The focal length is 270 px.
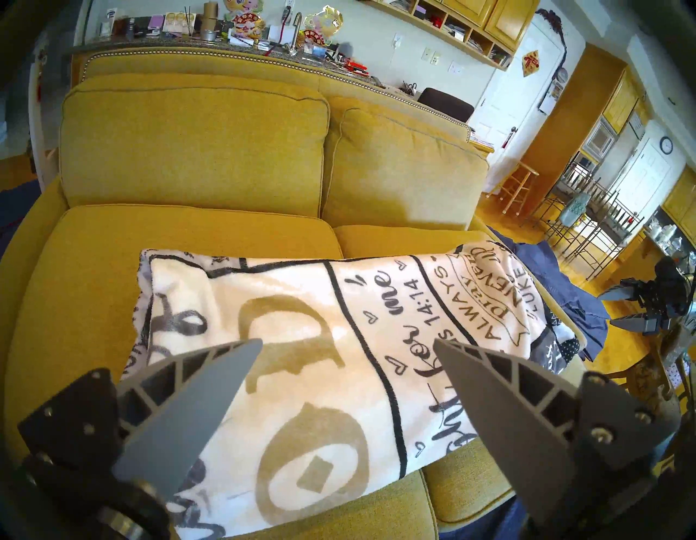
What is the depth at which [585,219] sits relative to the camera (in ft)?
9.91

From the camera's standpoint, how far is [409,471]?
29.1 cm

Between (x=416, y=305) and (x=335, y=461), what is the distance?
0.26m

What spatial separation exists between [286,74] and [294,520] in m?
0.95

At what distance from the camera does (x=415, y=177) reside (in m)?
0.79

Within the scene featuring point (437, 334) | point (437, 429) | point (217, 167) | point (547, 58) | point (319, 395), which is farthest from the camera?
point (547, 58)

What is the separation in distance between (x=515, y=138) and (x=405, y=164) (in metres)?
3.19

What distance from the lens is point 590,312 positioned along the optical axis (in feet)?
7.13

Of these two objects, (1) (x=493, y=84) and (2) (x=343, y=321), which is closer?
(2) (x=343, y=321)

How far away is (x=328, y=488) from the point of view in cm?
24.3

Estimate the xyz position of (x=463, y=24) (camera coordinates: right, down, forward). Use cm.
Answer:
(88.7, -189.3, 165.0)

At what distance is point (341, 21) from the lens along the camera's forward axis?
165.9 cm

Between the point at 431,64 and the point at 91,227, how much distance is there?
269.6 centimetres

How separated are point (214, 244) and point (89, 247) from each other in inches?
8.35

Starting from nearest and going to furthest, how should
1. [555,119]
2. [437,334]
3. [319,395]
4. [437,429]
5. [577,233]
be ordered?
[319,395] < [437,429] < [437,334] < [555,119] < [577,233]

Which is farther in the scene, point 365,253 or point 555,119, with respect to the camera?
point 555,119

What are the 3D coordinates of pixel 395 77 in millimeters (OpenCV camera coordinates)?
(412, -1654, 2094)

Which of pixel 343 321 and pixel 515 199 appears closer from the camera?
pixel 343 321

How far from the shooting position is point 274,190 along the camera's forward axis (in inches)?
24.82

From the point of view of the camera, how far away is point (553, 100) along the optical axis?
263.8 cm

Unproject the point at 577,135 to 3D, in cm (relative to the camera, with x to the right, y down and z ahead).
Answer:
(268.5, -157.5, 255.5)

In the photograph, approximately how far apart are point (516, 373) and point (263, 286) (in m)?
0.34

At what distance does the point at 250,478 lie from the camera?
0.695 feet
